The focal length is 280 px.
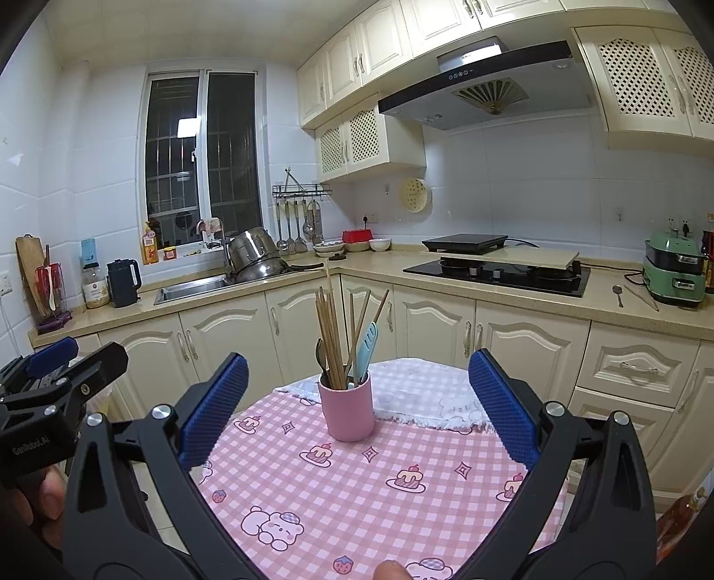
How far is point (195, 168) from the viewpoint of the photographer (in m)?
1.515

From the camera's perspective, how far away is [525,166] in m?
1.101

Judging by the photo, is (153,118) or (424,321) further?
(153,118)

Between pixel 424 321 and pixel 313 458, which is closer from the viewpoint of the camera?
pixel 313 458

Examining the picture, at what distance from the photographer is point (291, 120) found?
5.860 ft

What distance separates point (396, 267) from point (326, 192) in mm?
1014

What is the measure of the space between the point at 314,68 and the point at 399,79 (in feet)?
2.639

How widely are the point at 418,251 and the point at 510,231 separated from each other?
637mm

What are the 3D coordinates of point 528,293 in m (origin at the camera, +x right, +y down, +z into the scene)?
(0.527, 0.058, 0.749)

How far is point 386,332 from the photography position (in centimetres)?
129.7

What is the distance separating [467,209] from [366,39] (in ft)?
3.762

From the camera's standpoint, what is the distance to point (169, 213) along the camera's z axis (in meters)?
1.458

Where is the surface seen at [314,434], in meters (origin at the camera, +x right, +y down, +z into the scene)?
(-0.079, 0.276, 0.415)

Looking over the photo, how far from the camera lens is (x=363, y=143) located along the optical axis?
152.5cm

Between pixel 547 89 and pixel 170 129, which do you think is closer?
pixel 547 89

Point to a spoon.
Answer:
(618, 292)

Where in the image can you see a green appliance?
(674,268)

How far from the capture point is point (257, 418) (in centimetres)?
45.3

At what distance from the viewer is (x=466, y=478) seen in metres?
0.283
